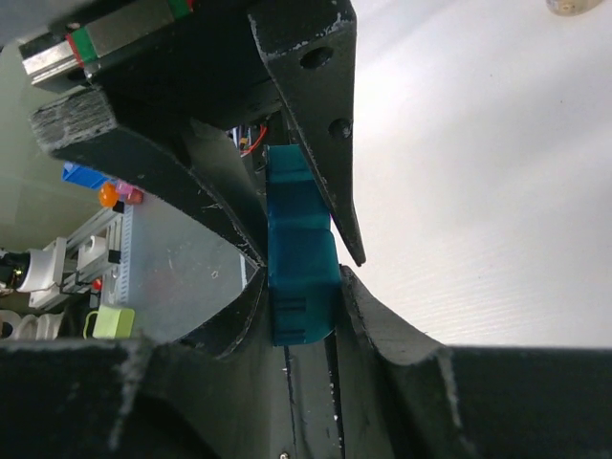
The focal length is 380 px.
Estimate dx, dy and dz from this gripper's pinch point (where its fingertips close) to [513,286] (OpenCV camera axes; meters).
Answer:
(0.176, 0.030, 0.171)

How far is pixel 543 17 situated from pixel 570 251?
0.763 ft

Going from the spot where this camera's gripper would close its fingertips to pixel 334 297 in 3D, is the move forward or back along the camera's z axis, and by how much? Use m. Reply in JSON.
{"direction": "back", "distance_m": 0.027}

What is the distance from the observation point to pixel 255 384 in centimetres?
8.0

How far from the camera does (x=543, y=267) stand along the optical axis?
1.016 ft

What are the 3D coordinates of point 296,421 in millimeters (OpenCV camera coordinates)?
(-15, 215, 423)

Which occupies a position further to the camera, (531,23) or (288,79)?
(531,23)

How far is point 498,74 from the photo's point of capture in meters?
0.375

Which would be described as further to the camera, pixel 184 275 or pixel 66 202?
pixel 66 202

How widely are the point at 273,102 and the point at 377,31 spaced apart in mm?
416

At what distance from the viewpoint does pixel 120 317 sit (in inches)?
27.13

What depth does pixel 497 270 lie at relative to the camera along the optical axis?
0.332 meters

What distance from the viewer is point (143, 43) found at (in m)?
0.083

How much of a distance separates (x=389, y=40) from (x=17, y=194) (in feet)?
5.229

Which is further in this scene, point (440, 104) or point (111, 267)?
point (111, 267)

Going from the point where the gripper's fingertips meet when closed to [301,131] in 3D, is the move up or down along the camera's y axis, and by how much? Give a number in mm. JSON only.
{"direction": "up", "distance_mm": 47}

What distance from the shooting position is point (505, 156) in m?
0.351

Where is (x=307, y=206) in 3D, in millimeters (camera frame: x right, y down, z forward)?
(-1, -10, 144)

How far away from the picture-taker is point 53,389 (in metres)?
0.032

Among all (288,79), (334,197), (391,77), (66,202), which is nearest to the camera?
(288,79)

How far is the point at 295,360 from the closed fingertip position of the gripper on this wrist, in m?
0.325

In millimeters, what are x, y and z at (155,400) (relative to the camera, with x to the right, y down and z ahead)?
(-16, 17, 38)

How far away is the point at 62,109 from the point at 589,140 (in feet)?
1.220

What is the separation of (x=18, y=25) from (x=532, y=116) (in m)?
0.382

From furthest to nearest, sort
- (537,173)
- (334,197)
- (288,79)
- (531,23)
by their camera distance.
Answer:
(531,23)
(537,173)
(334,197)
(288,79)

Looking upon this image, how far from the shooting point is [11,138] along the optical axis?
1.257 m

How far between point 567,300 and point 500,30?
280 millimetres
